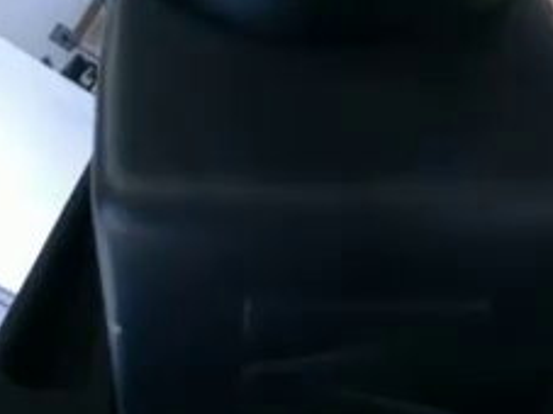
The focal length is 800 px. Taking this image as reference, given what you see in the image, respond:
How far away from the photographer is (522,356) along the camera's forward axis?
0.213ft

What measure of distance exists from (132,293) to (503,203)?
2.7 cm

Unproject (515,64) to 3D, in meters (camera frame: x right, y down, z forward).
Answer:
(0.018, -0.011, 0.063)

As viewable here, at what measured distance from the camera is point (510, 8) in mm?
67

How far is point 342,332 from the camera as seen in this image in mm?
61

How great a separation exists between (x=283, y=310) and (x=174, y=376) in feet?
0.038

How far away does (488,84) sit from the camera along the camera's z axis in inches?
2.40

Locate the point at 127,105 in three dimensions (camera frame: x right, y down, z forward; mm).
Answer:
(-11, -7, 58)

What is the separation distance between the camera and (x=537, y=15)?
68 mm

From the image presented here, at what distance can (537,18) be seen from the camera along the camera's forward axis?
6.7 centimetres

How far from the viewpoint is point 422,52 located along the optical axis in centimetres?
6.3

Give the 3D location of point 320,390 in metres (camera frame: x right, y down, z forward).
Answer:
(0.004, 0.015, 0.066)

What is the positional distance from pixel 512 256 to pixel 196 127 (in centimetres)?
2.4

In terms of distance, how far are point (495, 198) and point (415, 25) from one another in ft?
0.053

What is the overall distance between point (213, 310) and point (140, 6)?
0.026 metres

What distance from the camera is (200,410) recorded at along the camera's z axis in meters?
0.067

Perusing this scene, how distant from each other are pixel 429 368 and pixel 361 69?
0.024 meters

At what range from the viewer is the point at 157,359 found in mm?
63
